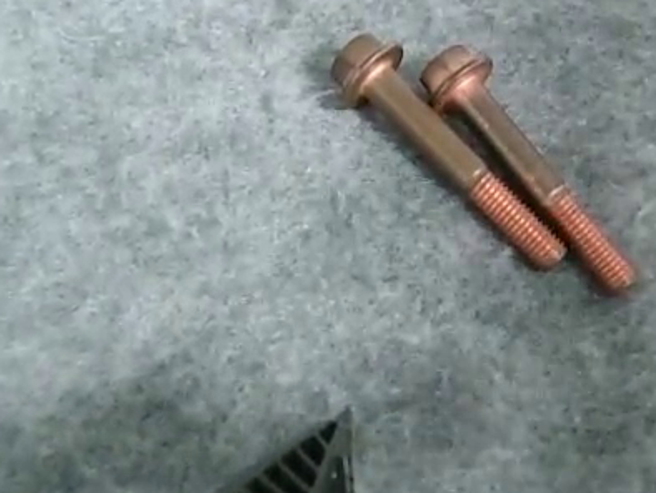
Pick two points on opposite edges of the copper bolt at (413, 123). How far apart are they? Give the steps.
Real span: about 6.7 cm
Edge pixels: (348, 44), (515, 247)
Span in pixels = sqrt((515 - 348)^2 + (247 - 44)^2) = 263 px
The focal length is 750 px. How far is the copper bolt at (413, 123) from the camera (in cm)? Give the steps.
Distance from the camera = focal length * real span / span in pixels = 750 * 6.7 / 263 = 19.1 cm
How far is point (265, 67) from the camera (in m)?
0.201
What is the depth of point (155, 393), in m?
0.167
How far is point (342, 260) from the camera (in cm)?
18.5
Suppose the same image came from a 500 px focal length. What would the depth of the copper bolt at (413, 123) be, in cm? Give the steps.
Distance from the camera = focal length * real span / span in pixels = 500 * 6.7 / 263 = 12.7 cm
